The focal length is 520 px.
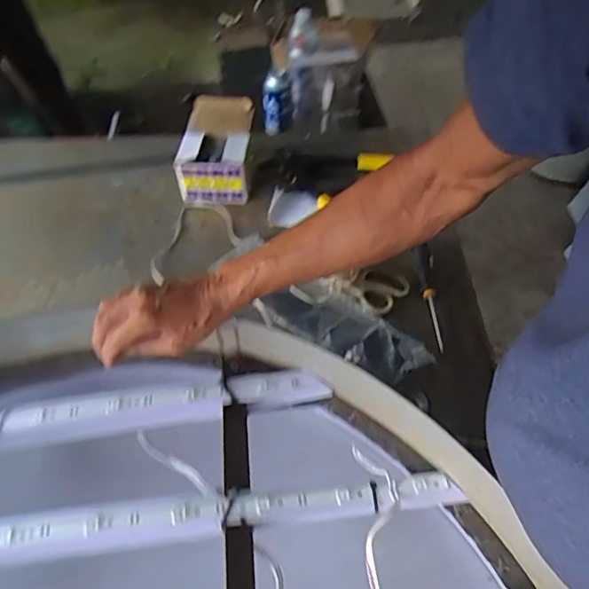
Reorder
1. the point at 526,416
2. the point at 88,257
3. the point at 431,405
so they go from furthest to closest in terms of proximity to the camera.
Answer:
the point at 88,257 → the point at 431,405 → the point at 526,416

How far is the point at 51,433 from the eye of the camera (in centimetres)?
53.2

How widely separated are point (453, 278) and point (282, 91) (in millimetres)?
648

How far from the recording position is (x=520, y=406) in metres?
0.389

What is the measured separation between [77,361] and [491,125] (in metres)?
0.540

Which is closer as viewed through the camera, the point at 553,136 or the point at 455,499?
the point at 553,136

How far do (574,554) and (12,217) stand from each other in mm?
908

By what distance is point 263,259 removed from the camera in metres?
0.512

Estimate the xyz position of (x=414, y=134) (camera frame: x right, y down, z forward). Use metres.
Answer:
(0.239, -0.318, 1.027)

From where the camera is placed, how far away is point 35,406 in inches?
21.05

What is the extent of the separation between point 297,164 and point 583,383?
2.241 ft

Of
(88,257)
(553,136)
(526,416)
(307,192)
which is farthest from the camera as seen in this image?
(307,192)

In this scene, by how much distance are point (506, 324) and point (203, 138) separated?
4.165 ft

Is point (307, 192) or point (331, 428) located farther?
point (307, 192)

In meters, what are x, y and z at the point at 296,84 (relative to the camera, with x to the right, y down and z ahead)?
(0.005, -0.476, 1.172)

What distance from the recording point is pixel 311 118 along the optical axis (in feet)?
4.068

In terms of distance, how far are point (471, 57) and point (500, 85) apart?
32mm

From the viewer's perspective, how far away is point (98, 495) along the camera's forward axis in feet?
2.129

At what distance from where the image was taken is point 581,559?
1.149ft

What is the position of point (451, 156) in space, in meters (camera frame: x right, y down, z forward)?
(0.125, -0.110, 0.411)

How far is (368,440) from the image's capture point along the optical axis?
0.549 meters

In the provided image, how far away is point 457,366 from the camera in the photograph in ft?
2.195

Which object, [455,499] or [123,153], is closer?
[455,499]
